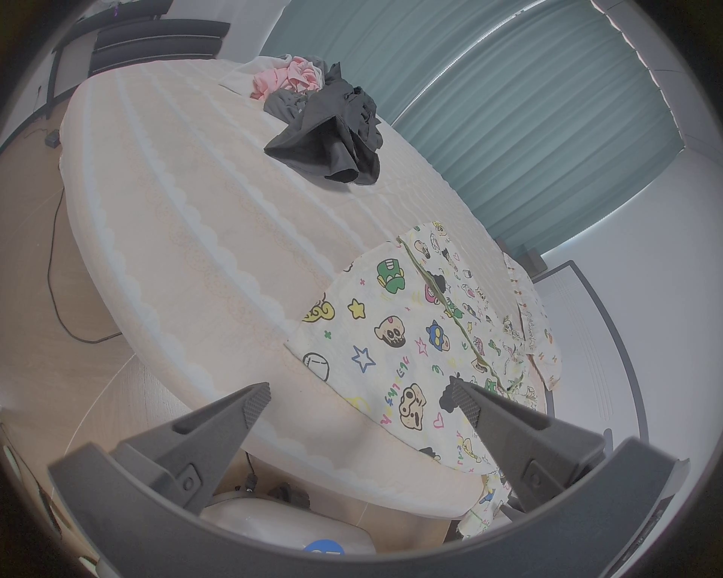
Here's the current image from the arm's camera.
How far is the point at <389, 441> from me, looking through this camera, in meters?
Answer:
0.153 meters
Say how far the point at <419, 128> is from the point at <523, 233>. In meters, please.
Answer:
1.214 meters
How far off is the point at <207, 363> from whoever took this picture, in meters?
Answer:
0.106 meters
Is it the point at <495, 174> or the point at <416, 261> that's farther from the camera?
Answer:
The point at <495, 174>
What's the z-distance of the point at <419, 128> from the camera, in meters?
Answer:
1.169 meters
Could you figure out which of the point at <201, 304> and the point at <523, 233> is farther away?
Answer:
The point at <523, 233>
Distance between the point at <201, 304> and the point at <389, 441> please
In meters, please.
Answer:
0.198 meters
